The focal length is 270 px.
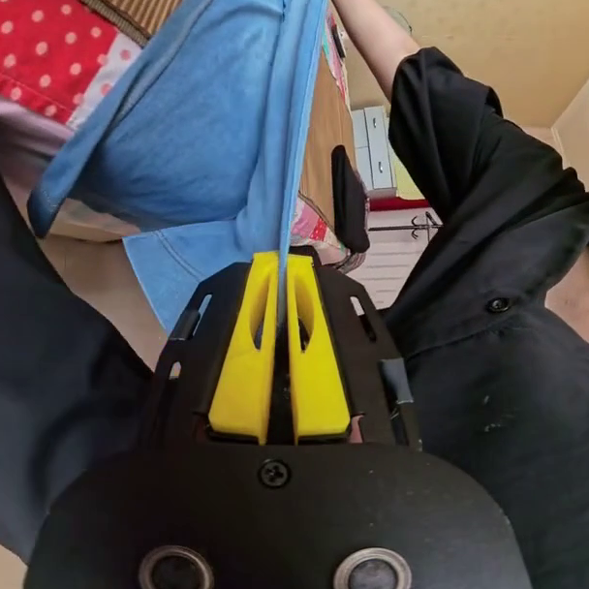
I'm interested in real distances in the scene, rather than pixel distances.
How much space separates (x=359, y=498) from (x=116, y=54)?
30.2cm

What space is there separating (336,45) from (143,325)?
1.887 meters

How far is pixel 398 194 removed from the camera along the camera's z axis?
93.31 inches

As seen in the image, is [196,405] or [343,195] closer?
[196,405]

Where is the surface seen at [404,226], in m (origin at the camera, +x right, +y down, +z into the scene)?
(1.121, -0.672, 2.599)

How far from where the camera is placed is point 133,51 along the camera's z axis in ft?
0.499

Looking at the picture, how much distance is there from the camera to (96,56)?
4.95 inches

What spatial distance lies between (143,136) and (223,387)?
251 mm

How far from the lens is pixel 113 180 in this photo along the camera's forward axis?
23.5cm

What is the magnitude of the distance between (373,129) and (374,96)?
1.065ft

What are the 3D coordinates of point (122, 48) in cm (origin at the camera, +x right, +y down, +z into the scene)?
(-14.7, -20.3, 14.2)

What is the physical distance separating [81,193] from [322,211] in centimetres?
63.3

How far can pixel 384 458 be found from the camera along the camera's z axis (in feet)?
0.174

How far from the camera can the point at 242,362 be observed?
3.09 inches

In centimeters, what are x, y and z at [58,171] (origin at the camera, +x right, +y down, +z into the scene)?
(-21.8, -10.6, 17.8)

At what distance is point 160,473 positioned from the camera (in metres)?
0.048

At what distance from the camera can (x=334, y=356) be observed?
0.266 feet

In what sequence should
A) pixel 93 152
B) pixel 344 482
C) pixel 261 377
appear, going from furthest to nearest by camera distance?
pixel 93 152 > pixel 261 377 > pixel 344 482

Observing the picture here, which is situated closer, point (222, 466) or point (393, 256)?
point (222, 466)

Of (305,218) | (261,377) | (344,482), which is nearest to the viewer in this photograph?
(344,482)

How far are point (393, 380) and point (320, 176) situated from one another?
0.792m

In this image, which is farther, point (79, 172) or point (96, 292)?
point (96, 292)

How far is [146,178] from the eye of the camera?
24.7 centimetres
